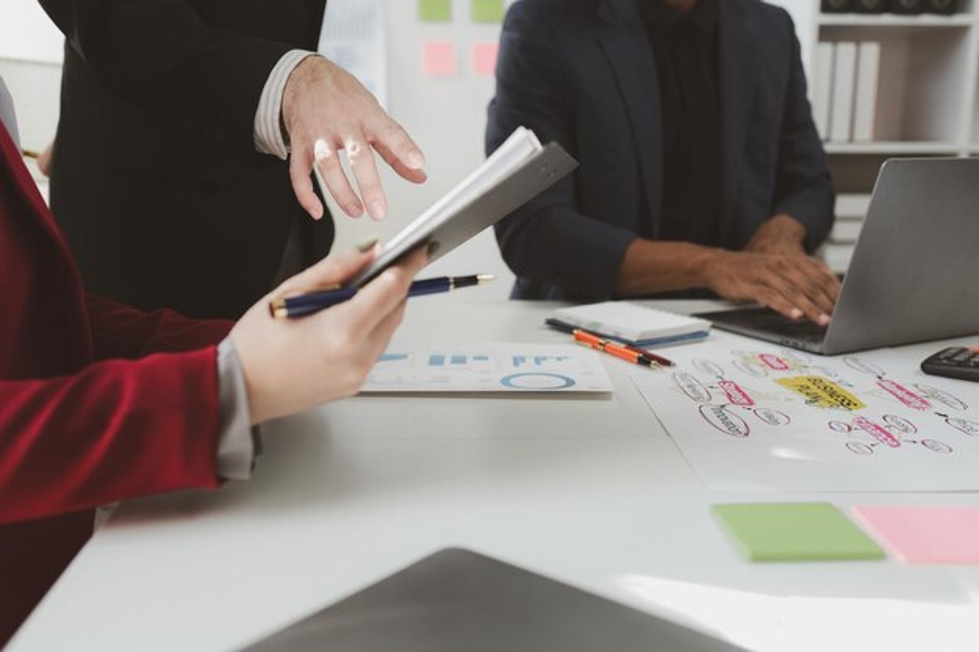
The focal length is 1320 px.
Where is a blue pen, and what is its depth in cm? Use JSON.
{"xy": [349, 293], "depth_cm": 78.6}
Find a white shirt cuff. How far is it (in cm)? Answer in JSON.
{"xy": [233, 418], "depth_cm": 78.3}
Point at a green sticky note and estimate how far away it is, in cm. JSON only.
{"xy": [795, 532], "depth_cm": 78.5}
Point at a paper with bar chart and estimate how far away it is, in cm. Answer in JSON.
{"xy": [487, 368], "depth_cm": 110.0}
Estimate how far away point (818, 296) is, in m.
1.329
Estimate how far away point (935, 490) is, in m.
0.855
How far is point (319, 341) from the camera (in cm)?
76.8
